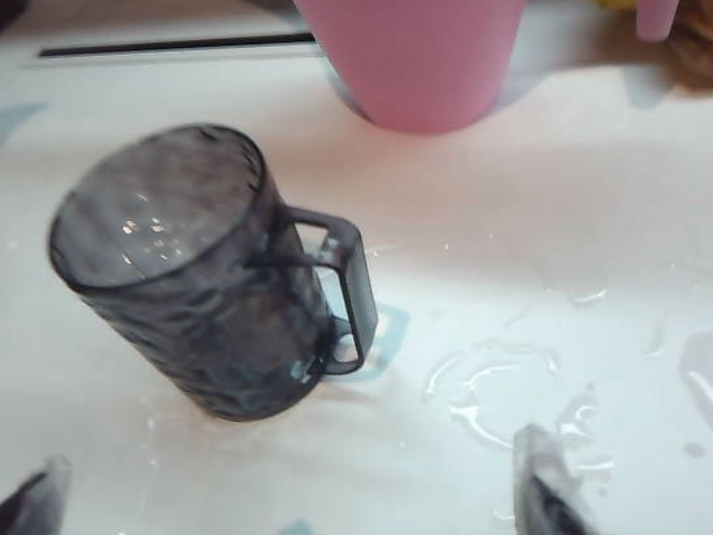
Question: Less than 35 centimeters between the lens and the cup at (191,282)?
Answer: Yes.

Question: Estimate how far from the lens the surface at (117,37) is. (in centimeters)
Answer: Depth: 52.3 centimeters.

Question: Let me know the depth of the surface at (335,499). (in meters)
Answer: 0.216 meters from the camera.

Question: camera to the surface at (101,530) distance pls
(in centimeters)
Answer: Somewhere near 22.8 centimeters.

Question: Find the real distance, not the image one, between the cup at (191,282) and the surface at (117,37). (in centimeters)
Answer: Approximately 43.8 centimeters.

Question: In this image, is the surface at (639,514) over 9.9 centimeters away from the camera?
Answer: Yes.

